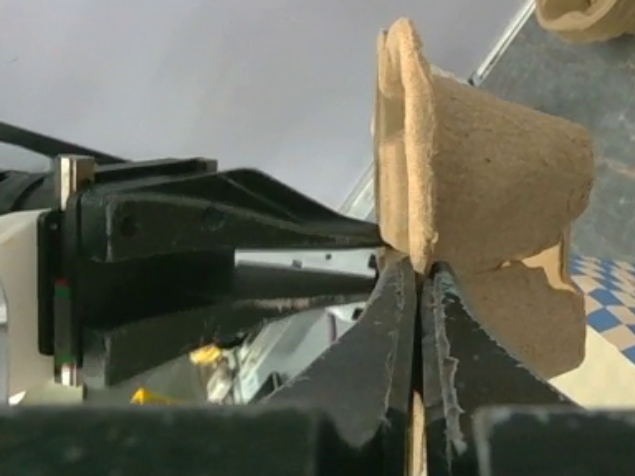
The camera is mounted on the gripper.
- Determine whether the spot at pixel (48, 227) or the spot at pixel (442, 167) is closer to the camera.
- the spot at pixel (442, 167)
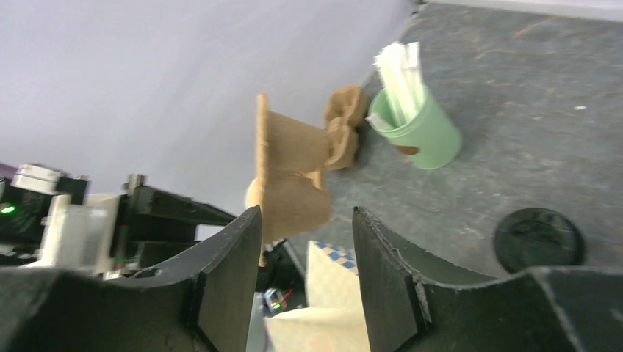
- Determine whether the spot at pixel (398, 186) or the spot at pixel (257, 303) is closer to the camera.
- the spot at pixel (398, 186)
